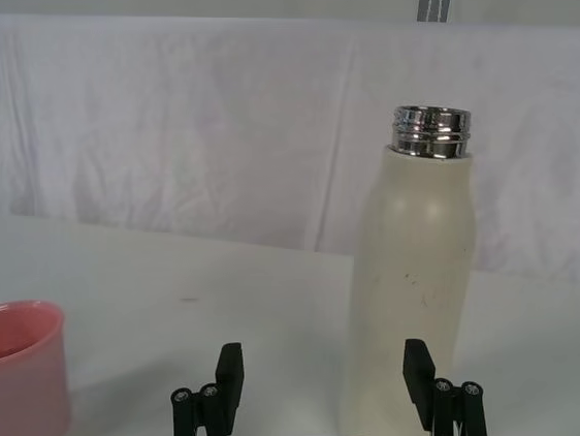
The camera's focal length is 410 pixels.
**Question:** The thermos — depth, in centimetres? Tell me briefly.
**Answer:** 20.7 centimetres from the camera.

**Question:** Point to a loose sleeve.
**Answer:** The camera can't see the loose sleeve from here.

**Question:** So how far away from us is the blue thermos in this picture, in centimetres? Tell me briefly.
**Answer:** I can't see the blue thermos here.

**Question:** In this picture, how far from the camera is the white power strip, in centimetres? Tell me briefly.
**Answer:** There isn't a white power strip in this view.

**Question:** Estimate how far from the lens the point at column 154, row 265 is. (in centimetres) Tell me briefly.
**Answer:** Roughly 52.0 centimetres from the viewpoint.

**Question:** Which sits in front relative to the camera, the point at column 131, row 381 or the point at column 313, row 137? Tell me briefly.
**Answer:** The point at column 131, row 381 is nearer.

